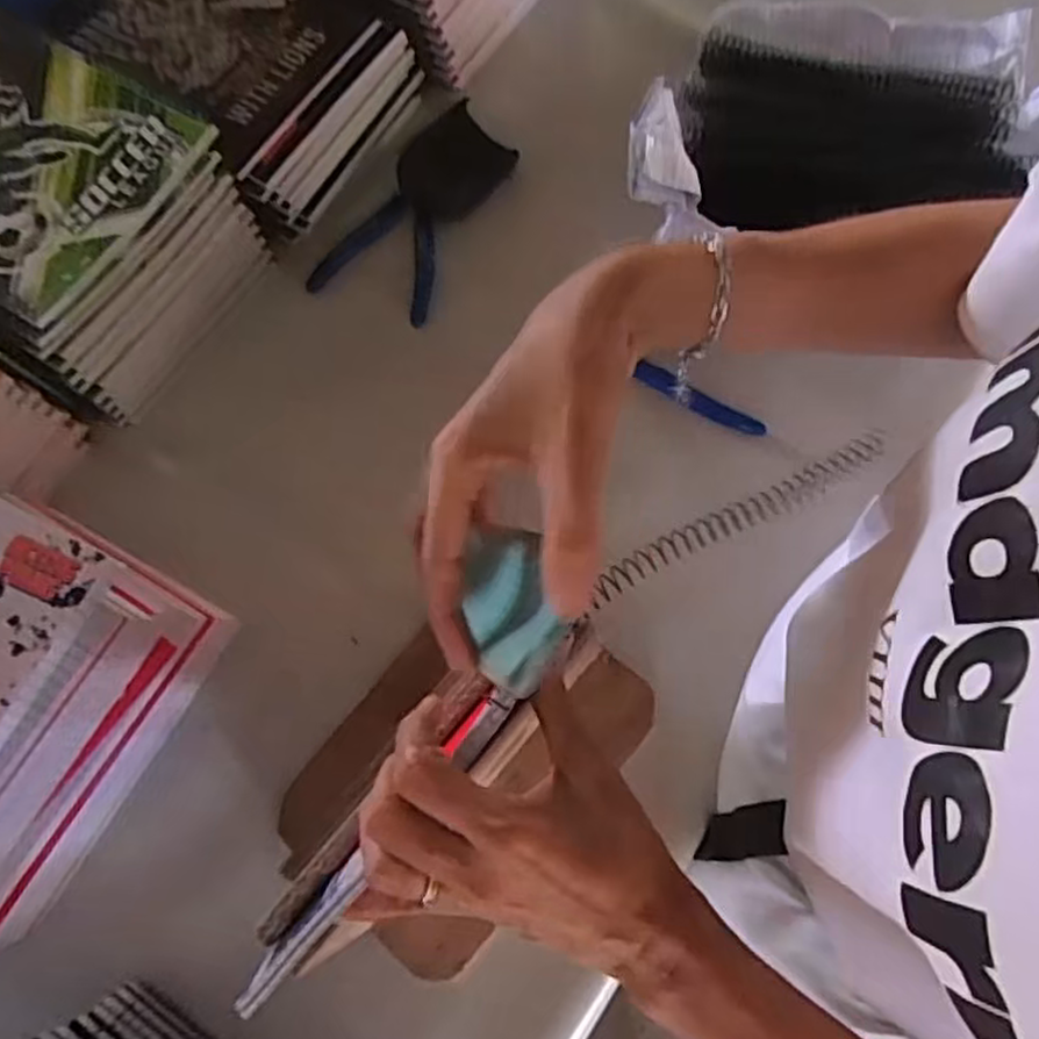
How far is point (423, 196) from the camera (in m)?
0.564
